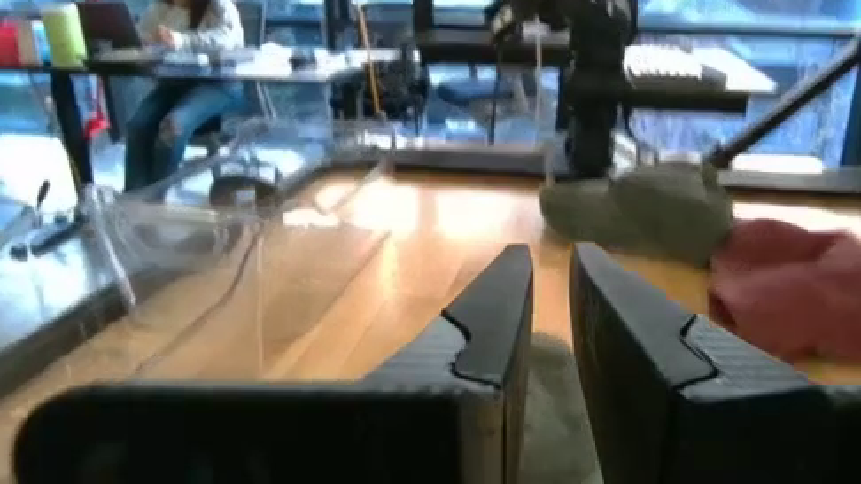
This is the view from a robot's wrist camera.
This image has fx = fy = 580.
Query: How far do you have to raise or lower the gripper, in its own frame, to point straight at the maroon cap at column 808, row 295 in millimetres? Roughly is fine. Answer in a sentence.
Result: The end-effector-frame vertical offset from the gripper line to the maroon cap comes out to 164 mm down.
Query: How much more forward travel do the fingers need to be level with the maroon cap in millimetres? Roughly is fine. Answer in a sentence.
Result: The axial distance from the jaws to the maroon cap is 252 mm.
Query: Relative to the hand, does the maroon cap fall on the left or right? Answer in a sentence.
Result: Relative to the gripper, the maroon cap is on the right.
